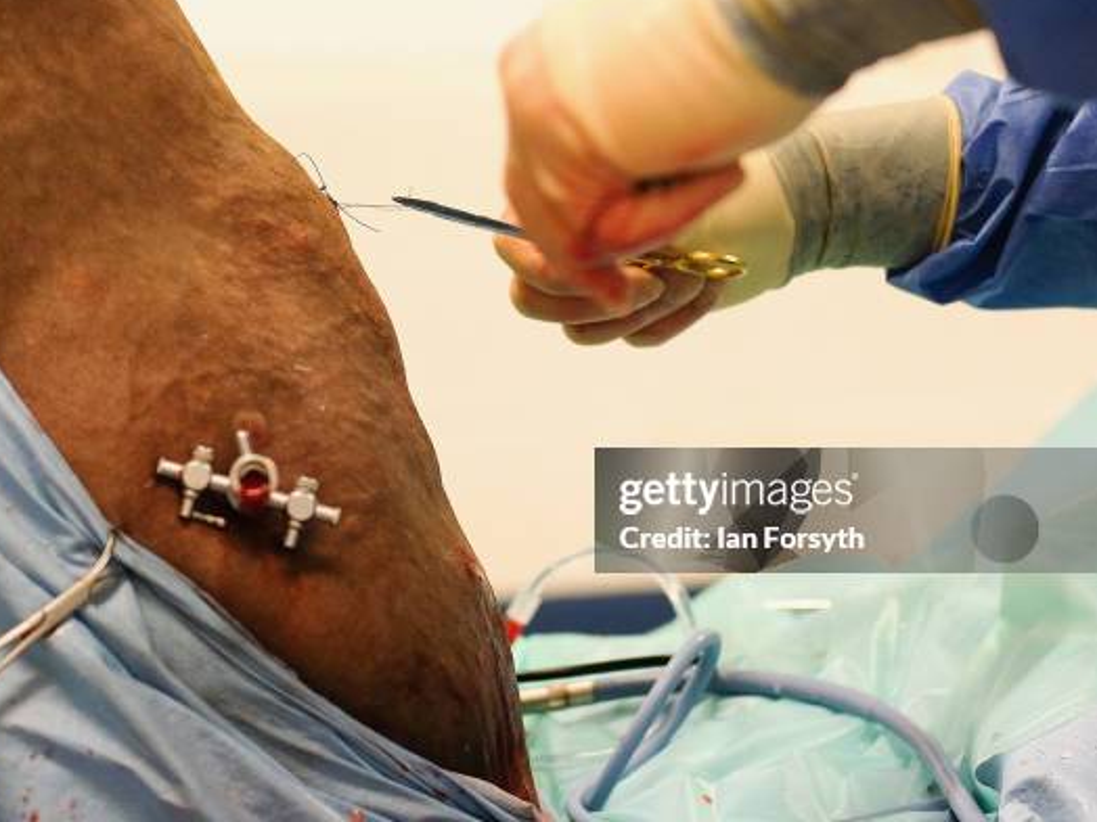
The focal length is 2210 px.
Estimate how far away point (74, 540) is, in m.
0.756
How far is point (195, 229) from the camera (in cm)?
81.2
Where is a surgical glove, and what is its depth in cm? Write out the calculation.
Position in the image: (781, 222)
Edge pixels: (534, 318), (957, 151)
Size in the image = √((957 − 534)² + (318 − 151)²) = 455 px
Actual size ≈ 20.0 cm
Distance from the camera = focal length × actual size / size in the image = 2210 × 20.0 / 455 = 97.1 cm
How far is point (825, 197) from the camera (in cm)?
98.1
